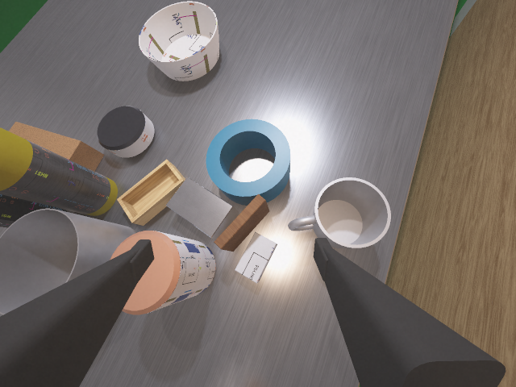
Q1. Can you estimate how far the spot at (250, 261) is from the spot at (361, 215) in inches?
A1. 6.2 inches

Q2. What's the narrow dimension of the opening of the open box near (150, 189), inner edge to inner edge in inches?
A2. 1.5 inches

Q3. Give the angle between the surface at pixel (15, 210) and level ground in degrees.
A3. 90°

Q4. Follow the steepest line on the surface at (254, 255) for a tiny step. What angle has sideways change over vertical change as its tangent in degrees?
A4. 90°

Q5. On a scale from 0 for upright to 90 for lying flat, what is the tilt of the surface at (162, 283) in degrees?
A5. 90°

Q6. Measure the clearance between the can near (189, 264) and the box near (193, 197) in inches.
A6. 0.6 inches

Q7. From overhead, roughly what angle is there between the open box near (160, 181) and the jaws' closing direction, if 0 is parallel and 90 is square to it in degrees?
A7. 40°

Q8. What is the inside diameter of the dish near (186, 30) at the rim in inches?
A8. 5.5 inches

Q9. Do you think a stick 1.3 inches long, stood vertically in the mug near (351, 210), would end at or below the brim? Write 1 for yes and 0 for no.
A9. 1

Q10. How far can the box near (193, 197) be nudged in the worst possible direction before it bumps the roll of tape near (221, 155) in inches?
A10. 0.3 inches

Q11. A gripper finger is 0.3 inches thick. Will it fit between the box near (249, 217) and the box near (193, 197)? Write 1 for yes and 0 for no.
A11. 1

